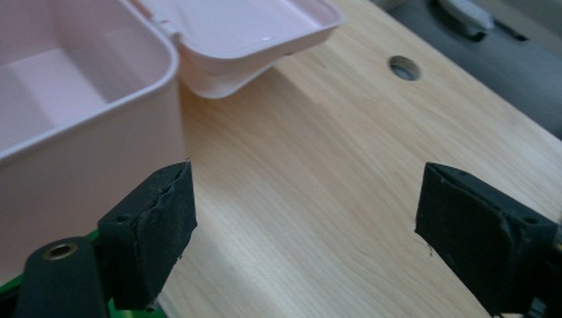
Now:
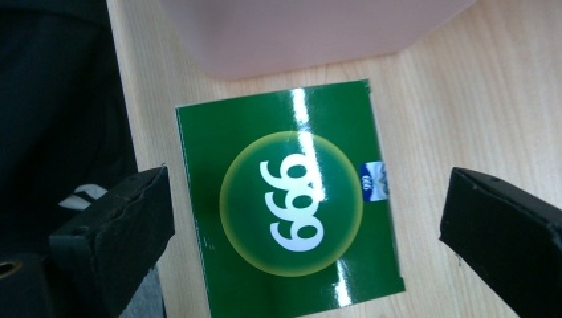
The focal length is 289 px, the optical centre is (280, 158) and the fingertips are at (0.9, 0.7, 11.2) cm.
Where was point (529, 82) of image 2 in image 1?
[281, 154]
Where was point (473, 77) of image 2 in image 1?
[243, 169]
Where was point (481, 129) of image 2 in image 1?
[266, 197]
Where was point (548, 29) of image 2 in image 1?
[273, 121]
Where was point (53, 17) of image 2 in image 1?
out of view
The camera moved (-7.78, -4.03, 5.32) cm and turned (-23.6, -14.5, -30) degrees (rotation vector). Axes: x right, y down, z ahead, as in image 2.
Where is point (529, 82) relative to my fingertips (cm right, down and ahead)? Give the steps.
In image 1: (281, 154)
Lens distortion: small
Without the rotation = (281, 154) rotated by (23.6, 14.5, 30) degrees = (393, 52)
Parallax in x = 393 - 529 = -136 px
Pixels from centre = 393 - 280 = 113 px
Depth = (focal length × move right - pixels from centre × move ahead) / parallax = (289 × (-7.78) - 113 × 5.32) / (-136) = (-2248.42 - 601.16) / (-136) = -2849.58 / (-136) = 21.0 cm
Right of the camera ≈ 18.3 cm
Down from the camera ≈ -5.6 cm
Offset = (right, down, depth) - fingertips = (18.3, -5.6, 21.0) - (0.9, 0.7, 11.2) = (17.4, -6.3, 9.8) cm
Between the fingers? no
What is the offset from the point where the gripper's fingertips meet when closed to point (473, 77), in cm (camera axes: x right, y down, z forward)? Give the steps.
In image 1: (243, 169)
Lens distortion: small
Without the rotation = (243, 169) rotated by (23.6, 14.5, 30) degrees = (346, 47)
Parallax in x = 346 - 473 = -127 px
Pixels from centre = 346 - 280 = 66 px
Depth = (focal length × move right - pixels from centre × move ahead) / parallax = (289 × (-7.78) - 66 × 5.32) / (-127) = (-2248.42 - 351.12) / (-127) = -2599.54 / (-127) = 20.5 cm
Right of the camera ≈ 13.9 cm
Down from the camera ≈ -5.8 cm
Offset = (right, down, depth) - fingertips = (13.9, -5.8, 20.5) - (0.9, 0.7, 11.2) = (13.0, -6.5, 9.3) cm
Between the fingers? no
